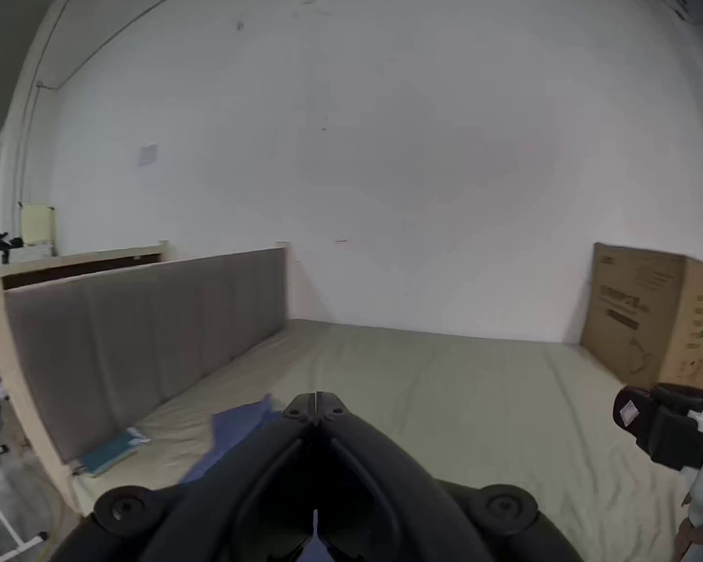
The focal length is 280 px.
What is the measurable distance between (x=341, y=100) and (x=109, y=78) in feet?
8.136

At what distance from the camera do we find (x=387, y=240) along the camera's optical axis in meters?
1.215

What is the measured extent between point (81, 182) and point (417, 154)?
9.733 feet

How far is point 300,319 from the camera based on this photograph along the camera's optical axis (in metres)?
1.313

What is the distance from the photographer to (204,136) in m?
1.315

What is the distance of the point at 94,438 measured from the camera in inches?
12.87

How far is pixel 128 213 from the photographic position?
1.545 meters

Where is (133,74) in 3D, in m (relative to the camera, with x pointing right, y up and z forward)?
(-1.762, 1.799, 1.367)

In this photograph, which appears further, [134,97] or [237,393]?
[134,97]

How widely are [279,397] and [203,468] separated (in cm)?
29.5

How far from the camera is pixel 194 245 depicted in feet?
4.732

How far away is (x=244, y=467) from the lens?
0.059 metres

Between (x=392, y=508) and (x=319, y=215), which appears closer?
(x=392, y=508)

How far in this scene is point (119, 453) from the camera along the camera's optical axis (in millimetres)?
338

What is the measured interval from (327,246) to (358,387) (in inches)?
28.29

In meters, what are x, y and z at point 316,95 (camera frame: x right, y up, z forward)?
(-0.145, 0.918, 1.155)

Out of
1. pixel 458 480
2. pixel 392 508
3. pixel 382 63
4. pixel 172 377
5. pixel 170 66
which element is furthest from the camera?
pixel 170 66

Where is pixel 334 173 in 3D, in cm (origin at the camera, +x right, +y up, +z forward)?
(-6.8, 49.6, 121.2)

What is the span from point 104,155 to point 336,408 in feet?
9.109

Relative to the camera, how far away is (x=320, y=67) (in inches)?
44.09

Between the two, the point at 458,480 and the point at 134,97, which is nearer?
the point at 458,480

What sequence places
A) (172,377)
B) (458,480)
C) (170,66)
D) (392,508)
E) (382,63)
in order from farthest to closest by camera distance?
1. (170,66)
2. (382,63)
3. (172,377)
4. (458,480)
5. (392,508)

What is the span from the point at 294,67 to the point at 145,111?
4.062ft
